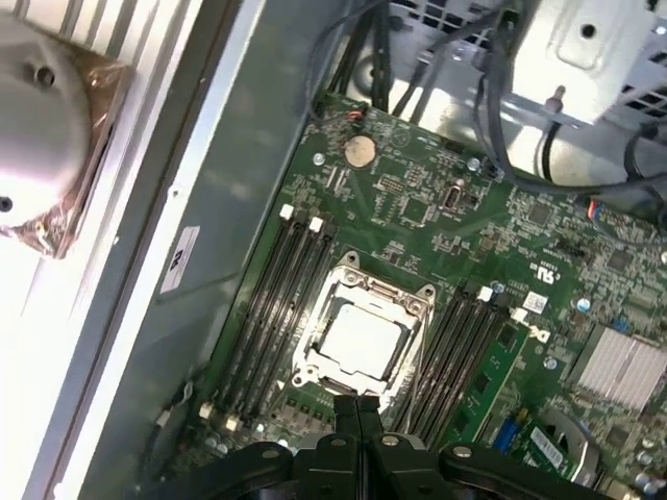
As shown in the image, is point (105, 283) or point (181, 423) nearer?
point (105, 283)

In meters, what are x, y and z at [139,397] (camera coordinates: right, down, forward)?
(-0.095, 0.070, 0.202)

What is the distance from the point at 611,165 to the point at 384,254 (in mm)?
161

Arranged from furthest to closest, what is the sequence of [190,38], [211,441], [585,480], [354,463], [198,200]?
[211,441] > [585,480] > [198,200] > [190,38] > [354,463]

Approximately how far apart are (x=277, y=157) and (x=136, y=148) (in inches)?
5.17

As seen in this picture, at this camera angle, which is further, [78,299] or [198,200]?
[78,299]

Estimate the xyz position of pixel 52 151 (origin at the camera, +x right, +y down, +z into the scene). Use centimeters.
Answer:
(-19.4, -7.2, 28.5)

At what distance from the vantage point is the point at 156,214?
0.441 feet

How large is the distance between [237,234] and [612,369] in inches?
9.72

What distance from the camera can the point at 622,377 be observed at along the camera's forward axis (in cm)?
25.8

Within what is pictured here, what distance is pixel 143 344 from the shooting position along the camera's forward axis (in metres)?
0.176

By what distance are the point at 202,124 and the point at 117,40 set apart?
24.4cm

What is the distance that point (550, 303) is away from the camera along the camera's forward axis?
269 millimetres

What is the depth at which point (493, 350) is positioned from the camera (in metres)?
0.262

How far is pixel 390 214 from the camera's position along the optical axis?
0.274m

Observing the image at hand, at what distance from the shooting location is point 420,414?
28.0cm

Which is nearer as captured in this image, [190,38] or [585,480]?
[190,38]

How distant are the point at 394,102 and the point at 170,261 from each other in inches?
7.53

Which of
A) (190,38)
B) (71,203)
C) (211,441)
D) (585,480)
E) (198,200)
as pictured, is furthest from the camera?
(71,203)

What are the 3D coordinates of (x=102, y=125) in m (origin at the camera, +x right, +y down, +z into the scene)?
(-0.170, -0.096, 0.304)

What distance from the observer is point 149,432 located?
0.243 meters

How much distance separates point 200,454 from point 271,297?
131mm

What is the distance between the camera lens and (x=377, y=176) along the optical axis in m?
0.273
